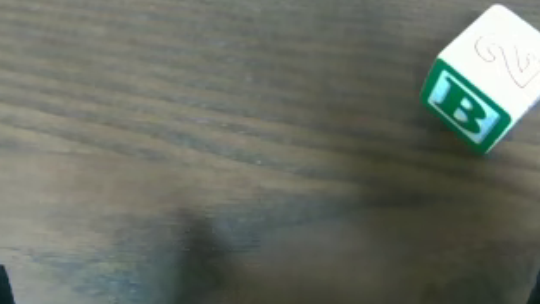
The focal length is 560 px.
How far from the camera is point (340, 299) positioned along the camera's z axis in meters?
0.18

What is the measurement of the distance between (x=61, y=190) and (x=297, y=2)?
0.363ft

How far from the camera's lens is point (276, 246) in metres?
0.18

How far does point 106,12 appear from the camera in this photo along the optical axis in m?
0.21

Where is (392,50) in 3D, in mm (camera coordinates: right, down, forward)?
(46, -38, 207)

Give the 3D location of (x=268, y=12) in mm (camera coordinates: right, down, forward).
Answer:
(-1, -54, 213)

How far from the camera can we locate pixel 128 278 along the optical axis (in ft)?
0.58

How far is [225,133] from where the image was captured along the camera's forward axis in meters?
0.20

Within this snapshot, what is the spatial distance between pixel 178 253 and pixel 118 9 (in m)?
0.10

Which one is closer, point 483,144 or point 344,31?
point 483,144

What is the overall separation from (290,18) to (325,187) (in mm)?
68

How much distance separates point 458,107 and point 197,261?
98 millimetres

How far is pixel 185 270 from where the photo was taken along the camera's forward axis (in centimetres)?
17.9

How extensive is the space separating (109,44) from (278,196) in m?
0.09

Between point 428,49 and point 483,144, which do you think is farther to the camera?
point 428,49

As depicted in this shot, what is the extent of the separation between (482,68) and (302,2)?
0.08m

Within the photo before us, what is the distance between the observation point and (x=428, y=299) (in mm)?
176

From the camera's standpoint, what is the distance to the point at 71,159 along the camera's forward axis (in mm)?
192

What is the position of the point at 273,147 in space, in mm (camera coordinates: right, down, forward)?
(1, -2, 194)

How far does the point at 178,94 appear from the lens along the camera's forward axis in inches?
7.91
